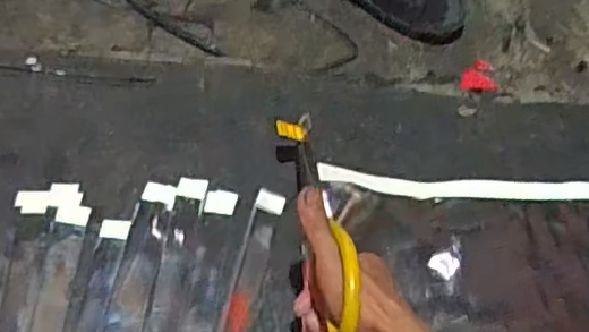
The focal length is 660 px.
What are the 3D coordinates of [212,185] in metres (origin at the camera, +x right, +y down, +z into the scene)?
(-0.079, 0.019, 0.647)

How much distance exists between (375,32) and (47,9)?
1.274ft

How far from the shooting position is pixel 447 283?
60.4 centimetres

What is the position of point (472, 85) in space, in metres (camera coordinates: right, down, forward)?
(0.205, -0.093, 0.755)

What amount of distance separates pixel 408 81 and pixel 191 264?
1.103 feet

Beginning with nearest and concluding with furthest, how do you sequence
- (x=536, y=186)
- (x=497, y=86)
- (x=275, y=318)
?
(x=275, y=318)
(x=536, y=186)
(x=497, y=86)

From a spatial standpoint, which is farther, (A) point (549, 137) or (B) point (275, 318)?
(A) point (549, 137)

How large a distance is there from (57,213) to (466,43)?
20.19 inches

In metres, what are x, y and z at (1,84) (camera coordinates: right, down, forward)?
(-0.301, -0.084, 0.692)

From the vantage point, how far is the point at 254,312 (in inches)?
22.94

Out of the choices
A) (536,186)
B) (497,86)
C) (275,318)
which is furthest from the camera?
(497,86)

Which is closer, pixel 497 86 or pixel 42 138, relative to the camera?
pixel 42 138

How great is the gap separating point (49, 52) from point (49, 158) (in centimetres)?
14.3

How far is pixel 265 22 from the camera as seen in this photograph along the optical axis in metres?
0.799

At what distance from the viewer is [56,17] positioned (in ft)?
2.508

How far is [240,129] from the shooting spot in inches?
26.63

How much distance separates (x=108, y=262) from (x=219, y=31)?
0.318 m

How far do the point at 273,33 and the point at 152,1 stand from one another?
151mm

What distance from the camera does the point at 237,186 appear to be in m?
0.647

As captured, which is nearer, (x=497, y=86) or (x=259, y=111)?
(x=259, y=111)

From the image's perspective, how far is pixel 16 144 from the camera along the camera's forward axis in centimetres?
65.2

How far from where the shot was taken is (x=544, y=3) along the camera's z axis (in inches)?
34.29

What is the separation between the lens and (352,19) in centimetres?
82.3
